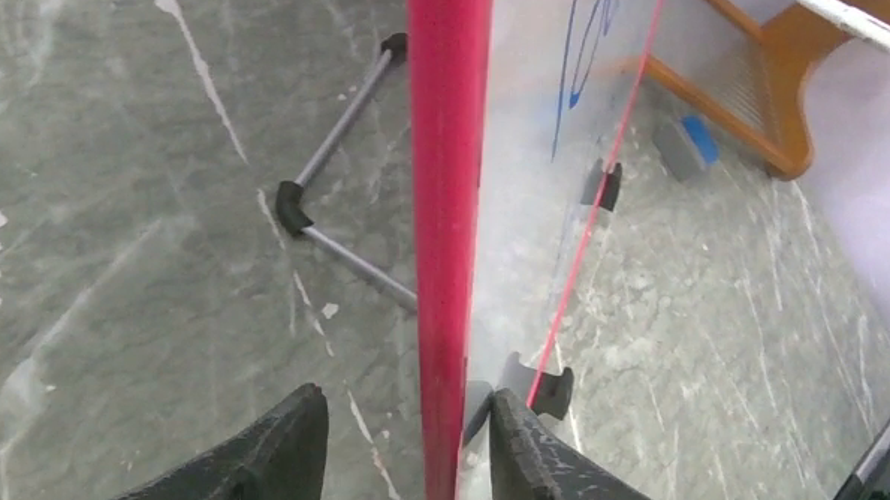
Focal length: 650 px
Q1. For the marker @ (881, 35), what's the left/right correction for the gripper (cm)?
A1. Right: 21.2 cm

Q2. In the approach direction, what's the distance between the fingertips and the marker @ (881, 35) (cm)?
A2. 21.3 cm

